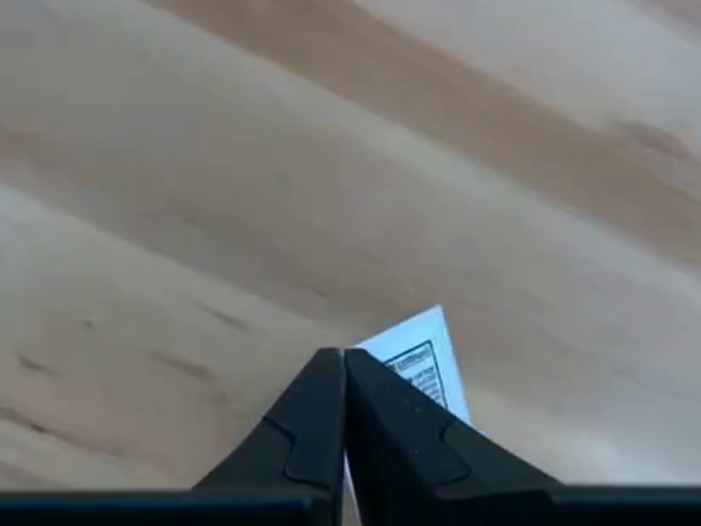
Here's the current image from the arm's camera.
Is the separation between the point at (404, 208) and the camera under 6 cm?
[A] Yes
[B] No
[B] No
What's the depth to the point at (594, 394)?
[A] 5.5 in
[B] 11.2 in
[A] 5.5 in
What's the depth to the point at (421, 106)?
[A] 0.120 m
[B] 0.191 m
[A] 0.120 m
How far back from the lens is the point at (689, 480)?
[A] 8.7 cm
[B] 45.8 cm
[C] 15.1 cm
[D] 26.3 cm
[C] 15.1 cm
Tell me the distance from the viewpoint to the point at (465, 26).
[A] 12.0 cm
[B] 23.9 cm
[A] 12.0 cm
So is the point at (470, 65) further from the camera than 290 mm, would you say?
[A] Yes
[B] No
[B] No
